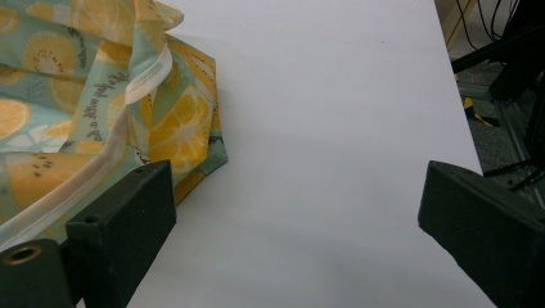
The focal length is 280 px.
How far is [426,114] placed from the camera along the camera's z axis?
0.200 meters

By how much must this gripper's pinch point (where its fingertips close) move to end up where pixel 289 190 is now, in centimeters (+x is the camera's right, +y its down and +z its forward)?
(0.2, 1.5, 5.0)

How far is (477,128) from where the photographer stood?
1.043 m

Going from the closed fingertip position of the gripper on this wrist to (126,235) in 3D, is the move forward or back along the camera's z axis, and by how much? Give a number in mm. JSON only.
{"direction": "back", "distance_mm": 48}

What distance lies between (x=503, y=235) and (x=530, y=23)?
1.370 metres

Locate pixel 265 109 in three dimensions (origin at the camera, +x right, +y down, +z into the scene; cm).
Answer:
(-0.5, -3.2, 20.4)

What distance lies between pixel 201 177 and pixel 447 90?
196 mm

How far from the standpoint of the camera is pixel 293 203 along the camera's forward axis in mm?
157

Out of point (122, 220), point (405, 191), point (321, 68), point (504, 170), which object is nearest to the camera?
point (122, 220)

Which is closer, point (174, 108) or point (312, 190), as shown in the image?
point (174, 108)

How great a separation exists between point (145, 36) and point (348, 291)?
142 mm

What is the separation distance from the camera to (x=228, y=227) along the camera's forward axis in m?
0.148

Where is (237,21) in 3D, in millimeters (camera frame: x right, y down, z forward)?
(-36, -137, 287)

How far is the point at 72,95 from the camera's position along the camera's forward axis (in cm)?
19.9

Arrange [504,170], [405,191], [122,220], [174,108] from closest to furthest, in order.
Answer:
[122,220], [174,108], [405,191], [504,170]

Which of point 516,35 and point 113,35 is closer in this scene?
point 113,35

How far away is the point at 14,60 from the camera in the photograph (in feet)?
0.633

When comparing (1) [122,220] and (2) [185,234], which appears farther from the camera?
(2) [185,234]

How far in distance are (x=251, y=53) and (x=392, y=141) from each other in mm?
144

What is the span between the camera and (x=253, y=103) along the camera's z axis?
0.684 feet

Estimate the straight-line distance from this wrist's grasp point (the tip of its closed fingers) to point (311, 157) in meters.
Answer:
0.067

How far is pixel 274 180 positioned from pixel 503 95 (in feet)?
4.425

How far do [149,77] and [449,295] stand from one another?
161 millimetres

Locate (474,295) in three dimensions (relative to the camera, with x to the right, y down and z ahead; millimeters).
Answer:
(94, 66, 128)

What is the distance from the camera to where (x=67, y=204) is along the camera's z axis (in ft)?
0.288

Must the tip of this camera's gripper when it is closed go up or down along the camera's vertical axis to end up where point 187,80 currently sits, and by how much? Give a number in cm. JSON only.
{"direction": "up", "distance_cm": 4.2}

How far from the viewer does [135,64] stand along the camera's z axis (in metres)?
0.107
